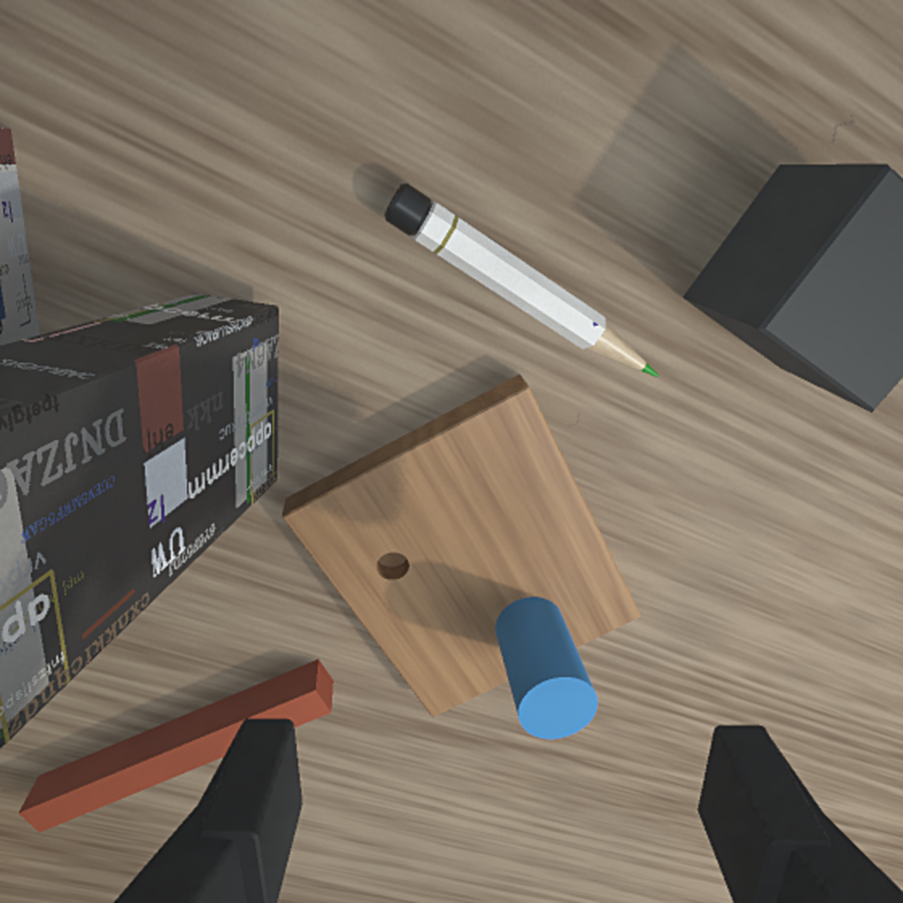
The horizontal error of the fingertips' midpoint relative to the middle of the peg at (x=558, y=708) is 28 millimeters.
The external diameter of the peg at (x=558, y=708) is 22 millimeters.
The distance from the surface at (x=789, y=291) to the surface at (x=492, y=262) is 67 millimeters.
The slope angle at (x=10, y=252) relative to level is 90 degrees.
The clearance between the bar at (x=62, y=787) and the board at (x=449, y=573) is 24 millimeters.
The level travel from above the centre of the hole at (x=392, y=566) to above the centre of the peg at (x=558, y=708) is 49 millimeters.
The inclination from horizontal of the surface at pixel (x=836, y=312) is 0 degrees.
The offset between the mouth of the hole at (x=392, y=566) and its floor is 7 millimeters.
